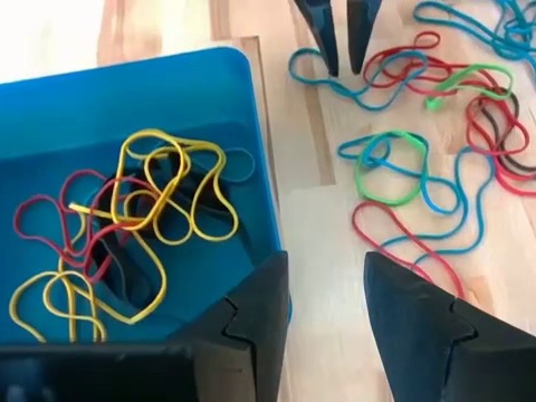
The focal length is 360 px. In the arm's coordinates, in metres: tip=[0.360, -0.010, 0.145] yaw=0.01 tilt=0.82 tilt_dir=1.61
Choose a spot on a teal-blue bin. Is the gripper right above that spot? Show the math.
Teal-blue bin: at (29, 130)
Where the gripper would land: (317, 330)
Gap right in the picture ≈ -0.206 m
Gap up in the picture ≈ 0.134 m
Picture right, in the arm's axes = (cos(yaw), sin(yaw)) = (cos(0.01), sin(0.01)) = (1.000, 0.010)
Picture up, in the arm's axes = (-sin(yaw), cos(yaw)) = (-0.010, 1.000)
Move = gap right × picture right + gap up × picture up = -0.206 × (1.000, 0.010) + 0.134 × (-0.010, 1.000) = (-0.207, 0.132) m
Goal = tip + move = (0.360, -0.010) + (-0.207, 0.132) = (0.153, 0.122) m
Distance to move = √((-0.207)² + 0.132²) = 0.246 m
Lined up (within 0.02 m)? 0.246 ≥ 0.02, so no
